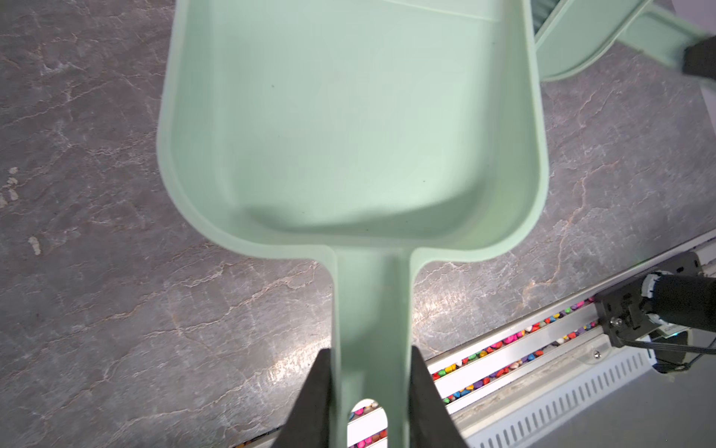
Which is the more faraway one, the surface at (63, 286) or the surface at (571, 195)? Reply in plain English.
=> That would be the surface at (571, 195).
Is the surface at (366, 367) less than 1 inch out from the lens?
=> no
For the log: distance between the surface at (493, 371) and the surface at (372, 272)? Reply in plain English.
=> Close to 13 inches.
